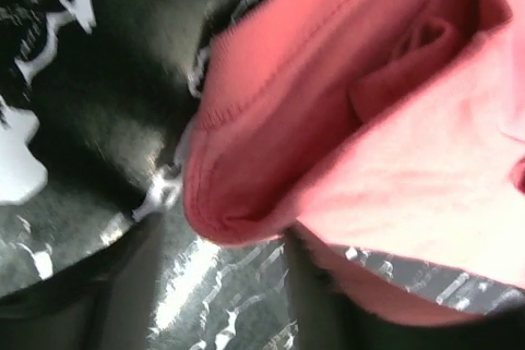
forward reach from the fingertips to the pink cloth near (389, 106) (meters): 0.02
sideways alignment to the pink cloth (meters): 0.05 right
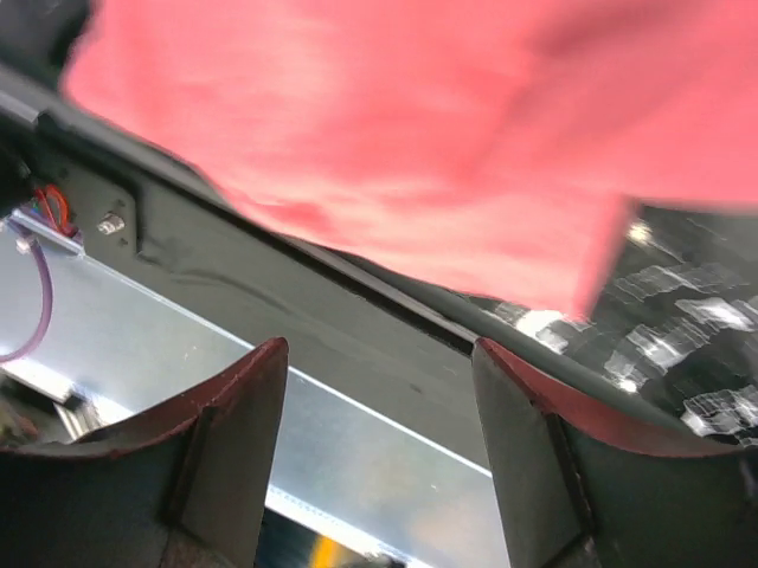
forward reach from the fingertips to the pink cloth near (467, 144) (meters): 0.07
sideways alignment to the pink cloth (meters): 0.03 right
